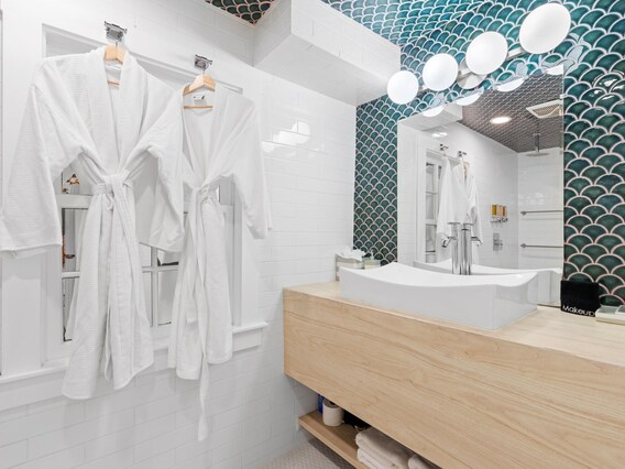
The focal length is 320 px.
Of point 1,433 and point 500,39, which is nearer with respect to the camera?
point 1,433

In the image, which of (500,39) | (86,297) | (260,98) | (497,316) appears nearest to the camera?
(497,316)

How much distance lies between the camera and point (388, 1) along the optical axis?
5.52ft

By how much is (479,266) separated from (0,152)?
2.07m

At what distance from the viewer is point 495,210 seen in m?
1.53

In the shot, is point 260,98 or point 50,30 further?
point 260,98

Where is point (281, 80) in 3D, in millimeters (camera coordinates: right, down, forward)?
(-186, -934, 1960)

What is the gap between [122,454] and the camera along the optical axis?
1.48 meters

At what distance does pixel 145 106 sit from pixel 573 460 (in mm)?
1914

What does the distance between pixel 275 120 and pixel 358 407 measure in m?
1.61

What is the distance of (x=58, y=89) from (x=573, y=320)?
206cm

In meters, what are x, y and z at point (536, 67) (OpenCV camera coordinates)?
(1.01, -0.75, 1.40)

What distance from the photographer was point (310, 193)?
2.08 m

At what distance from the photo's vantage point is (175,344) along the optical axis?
1470mm

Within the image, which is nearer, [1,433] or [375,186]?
[1,433]

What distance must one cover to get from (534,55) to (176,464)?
259cm

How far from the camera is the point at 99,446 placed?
1.43 meters

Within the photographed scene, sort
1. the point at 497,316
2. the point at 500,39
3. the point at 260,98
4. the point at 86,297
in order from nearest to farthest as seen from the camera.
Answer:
1. the point at 497,316
2. the point at 86,297
3. the point at 500,39
4. the point at 260,98

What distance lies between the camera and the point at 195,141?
1.57 m

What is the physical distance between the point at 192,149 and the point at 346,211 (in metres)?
1.12

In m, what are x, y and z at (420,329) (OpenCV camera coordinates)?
(0.40, 0.35, 1.17)

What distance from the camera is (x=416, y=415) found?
1.20 m

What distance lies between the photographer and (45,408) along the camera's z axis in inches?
51.2
